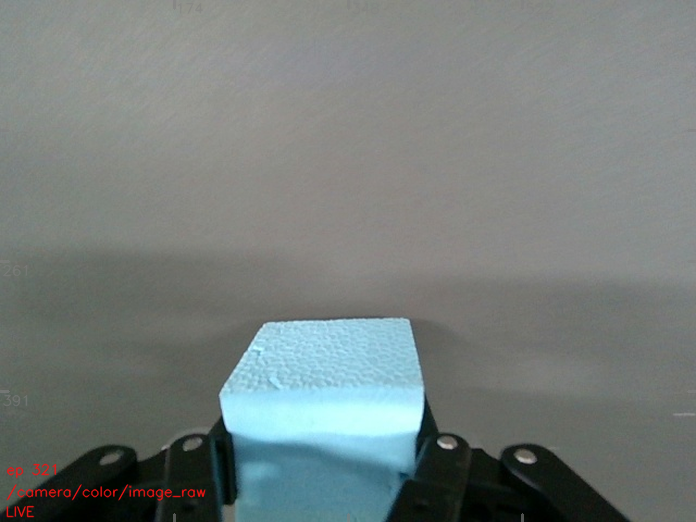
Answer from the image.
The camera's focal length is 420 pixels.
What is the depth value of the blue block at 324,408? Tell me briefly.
Its depth is about 12.0cm.
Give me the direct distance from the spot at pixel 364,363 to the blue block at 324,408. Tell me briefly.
Close to 2.1cm.
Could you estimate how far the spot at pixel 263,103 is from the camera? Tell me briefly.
Estimated at 17.0cm.
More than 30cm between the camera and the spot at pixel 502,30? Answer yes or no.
no
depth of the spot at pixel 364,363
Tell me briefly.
Its depth is about 13.5cm.
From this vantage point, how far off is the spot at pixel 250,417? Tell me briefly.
About 12.2cm.
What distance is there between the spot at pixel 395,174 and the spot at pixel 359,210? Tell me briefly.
I get 2.1cm.
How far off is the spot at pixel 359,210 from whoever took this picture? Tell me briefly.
I'd estimate 17.7cm.
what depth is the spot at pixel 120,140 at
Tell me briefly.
It's about 17.4cm away.
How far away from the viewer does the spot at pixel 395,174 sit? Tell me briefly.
About 17.4cm.
